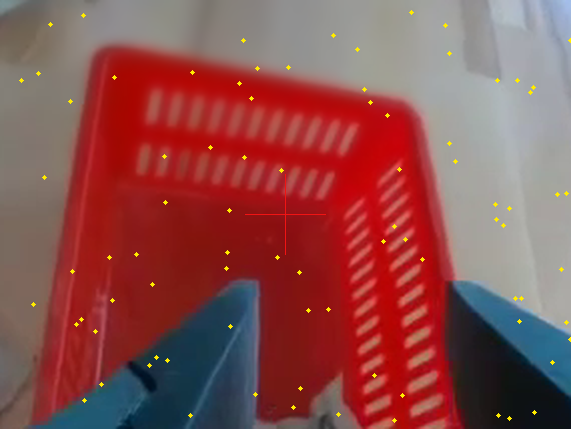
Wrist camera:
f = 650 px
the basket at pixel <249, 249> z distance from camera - 24.1 cm.
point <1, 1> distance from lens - 27.1 cm.
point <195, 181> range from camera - 24.4 cm.
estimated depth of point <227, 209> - 24.7 cm.
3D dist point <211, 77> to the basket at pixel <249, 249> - 6.5 cm.
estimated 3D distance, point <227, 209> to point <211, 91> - 4.9 cm.
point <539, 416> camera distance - 7.6 cm.
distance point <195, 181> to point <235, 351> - 16.7 cm.
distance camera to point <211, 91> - 21.7 cm.
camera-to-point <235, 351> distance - 8.1 cm.
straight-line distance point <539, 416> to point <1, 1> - 26.9 cm.
